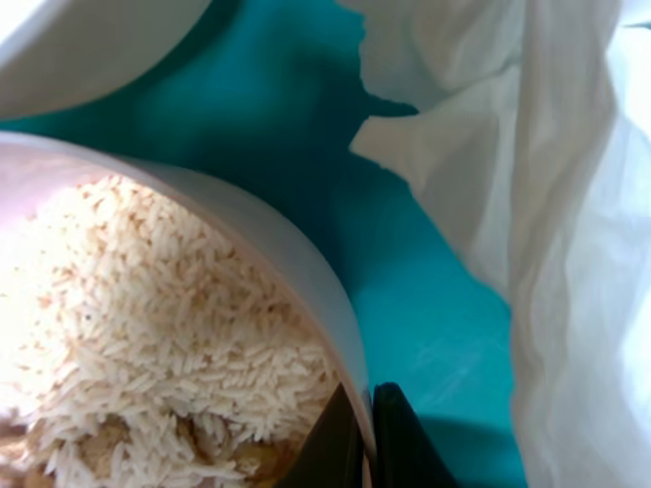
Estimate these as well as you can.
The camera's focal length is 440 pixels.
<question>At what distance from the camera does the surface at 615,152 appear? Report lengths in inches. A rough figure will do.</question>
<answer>It's about 3 in away.</answer>
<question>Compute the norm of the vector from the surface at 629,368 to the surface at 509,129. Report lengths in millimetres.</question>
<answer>I'd say 63 mm.</answer>
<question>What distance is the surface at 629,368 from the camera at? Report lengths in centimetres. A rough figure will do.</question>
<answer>Approximately 10 cm.</answer>
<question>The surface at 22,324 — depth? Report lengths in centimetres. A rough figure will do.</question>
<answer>Maybe 11 cm.</answer>
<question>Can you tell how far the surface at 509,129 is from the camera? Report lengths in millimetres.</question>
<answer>Depth: 99 mm.</answer>
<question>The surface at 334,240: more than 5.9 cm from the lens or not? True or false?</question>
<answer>true</answer>
